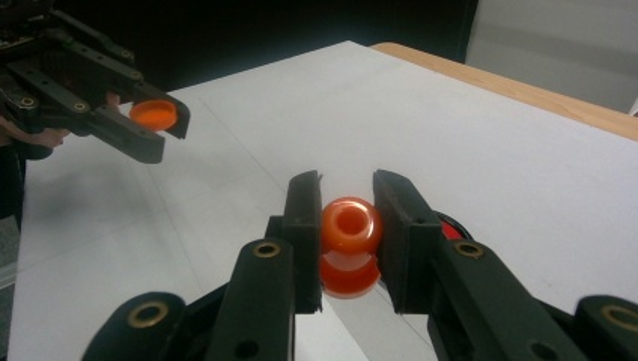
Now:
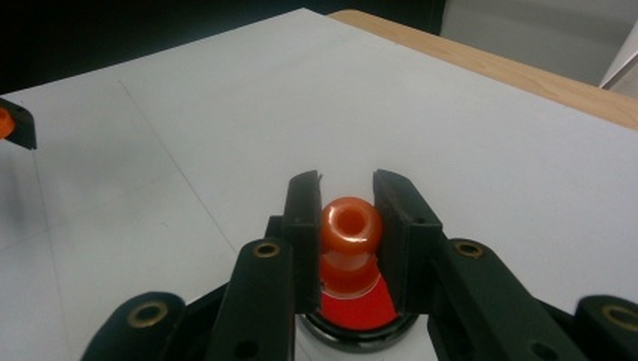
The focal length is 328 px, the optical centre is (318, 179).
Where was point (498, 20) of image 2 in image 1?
[523, 52]
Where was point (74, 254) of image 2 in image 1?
[189, 229]
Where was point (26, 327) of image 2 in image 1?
[165, 276]
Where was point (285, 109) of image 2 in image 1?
[344, 124]
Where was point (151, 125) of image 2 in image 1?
[232, 134]
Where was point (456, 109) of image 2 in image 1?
[492, 127]
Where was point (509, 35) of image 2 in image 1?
[533, 66]
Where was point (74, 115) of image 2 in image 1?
hidden
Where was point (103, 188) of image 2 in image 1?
[202, 181]
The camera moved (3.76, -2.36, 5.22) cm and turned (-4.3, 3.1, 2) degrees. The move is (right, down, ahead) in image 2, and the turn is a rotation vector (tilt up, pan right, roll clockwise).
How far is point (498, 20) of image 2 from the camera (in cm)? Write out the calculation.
Same point in image 1: (523, 52)
Lens distortion: small
With the camera's turn undone = (523, 52) rotated by (4.3, -3.1, -2) degrees = (500, 20)
Disparity in x = 500 - 498 = 2 px, too small to triangulate
Estimated depth ≈ 137.5 cm
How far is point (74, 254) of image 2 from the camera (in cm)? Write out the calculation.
Same point in image 1: (189, 229)
Lens distortion: small
With the camera's turn undone = (189, 229) rotated by (4.3, -3.1, -2) degrees = (171, 210)
Disparity in x = 171 - 74 = 97 px
Pixels from centre = 171 - 318 = -147 px
Depth = (focal length · move right - pixels from centre · move ahead) / disparity = (328 · 3.76 - (-147) · 5.22) / 97 = (1233.28 - (-767.34)) / 97 = 2000.62 / 97 = 20.6 cm
